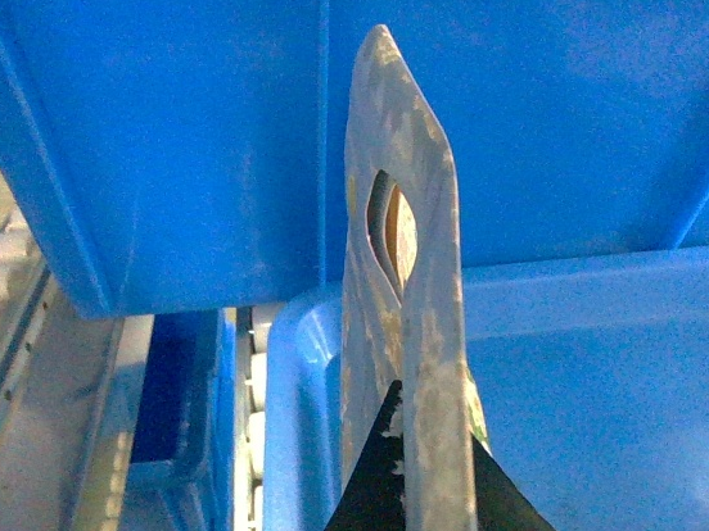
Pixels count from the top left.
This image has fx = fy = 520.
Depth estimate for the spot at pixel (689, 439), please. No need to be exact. Approx. 23 cm
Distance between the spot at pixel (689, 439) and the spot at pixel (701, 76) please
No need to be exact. Approx. 16 cm
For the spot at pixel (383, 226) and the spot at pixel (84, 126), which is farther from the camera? The spot at pixel (84, 126)
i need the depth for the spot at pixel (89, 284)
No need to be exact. Approx. 23 cm
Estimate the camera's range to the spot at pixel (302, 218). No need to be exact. Approx. 23 cm
